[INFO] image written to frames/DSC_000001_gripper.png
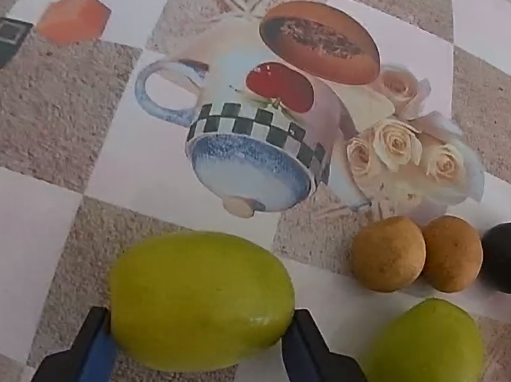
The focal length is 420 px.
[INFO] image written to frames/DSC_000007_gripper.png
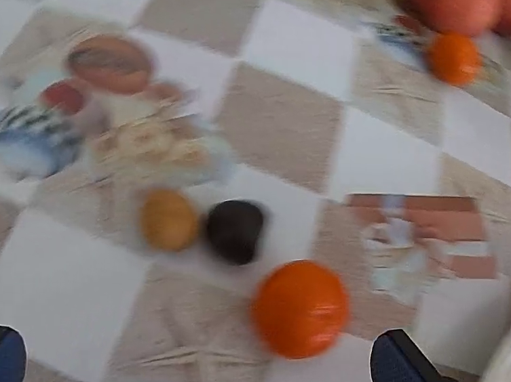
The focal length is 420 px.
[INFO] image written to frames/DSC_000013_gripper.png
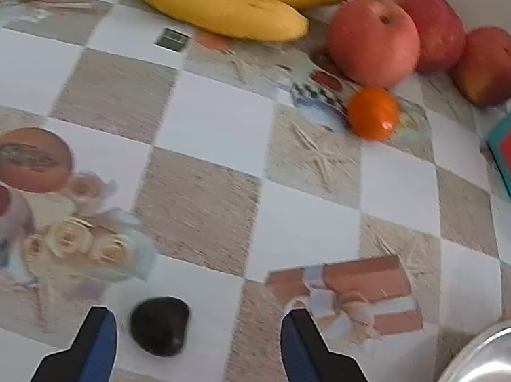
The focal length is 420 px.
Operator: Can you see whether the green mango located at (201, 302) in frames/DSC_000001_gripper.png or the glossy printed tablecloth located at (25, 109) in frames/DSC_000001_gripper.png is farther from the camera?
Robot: glossy printed tablecloth
